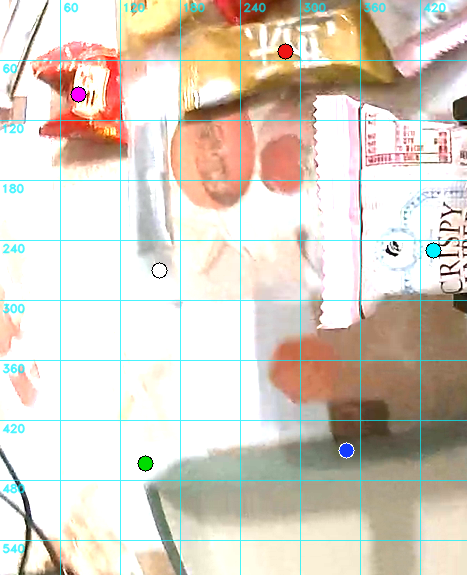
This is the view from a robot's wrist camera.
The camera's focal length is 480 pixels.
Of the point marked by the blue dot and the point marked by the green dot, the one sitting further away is the point marked by the green dot.
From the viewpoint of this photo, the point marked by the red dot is 0.183 meters away.
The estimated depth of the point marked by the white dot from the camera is 0.221 meters.
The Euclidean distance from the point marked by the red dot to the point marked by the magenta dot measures 0.098 meters.
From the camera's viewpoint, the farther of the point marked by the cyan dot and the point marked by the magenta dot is the point marked by the magenta dot.
